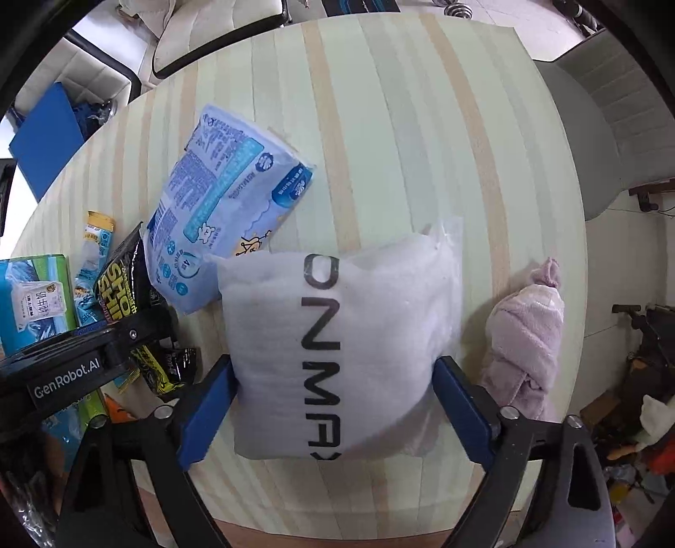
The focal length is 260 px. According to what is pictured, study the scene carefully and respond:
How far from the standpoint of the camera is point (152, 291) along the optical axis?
0.451ft

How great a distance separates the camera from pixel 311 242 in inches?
5.14

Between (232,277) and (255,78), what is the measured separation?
5.07 inches

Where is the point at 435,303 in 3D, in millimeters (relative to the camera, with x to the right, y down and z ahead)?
(39, 8, 99)

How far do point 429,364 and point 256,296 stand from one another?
74 mm

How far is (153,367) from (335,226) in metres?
0.15

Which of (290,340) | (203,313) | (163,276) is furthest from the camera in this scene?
(203,313)

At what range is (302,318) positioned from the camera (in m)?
0.09

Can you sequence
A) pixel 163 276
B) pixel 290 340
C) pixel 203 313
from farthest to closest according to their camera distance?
pixel 203 313, pixel 163 276, pixel 290 340

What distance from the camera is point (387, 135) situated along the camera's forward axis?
0.12 metres

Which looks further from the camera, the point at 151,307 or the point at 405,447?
the point at 151,307

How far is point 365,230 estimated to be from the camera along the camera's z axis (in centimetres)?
12.7

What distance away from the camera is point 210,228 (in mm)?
106

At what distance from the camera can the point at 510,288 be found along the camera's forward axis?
0.12 meters

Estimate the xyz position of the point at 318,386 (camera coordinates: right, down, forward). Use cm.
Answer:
(-0.7, 3.8, 9.2)

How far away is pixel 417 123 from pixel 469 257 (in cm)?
7.6

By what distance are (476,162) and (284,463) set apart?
23.4cm

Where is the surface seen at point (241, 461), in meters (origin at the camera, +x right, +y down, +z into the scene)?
(-0.077, 0.144, 0.164)

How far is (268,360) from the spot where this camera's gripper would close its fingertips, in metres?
0.05

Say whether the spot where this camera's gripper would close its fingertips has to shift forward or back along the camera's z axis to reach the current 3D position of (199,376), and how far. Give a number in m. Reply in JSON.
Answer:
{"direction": "forward", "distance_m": 0.026}

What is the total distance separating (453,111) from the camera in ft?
0.36

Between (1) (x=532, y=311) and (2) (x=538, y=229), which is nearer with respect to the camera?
(1) (x=532, y=311)

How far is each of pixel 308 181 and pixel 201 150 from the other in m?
0.06

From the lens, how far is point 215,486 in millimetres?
177

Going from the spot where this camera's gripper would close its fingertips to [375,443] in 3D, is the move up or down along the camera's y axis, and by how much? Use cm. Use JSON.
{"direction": "down", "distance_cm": 3.2}

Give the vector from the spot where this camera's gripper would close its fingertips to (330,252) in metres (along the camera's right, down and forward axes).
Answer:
(-0.005, -0.052, 0.001)

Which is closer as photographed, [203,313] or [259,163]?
[259,163]
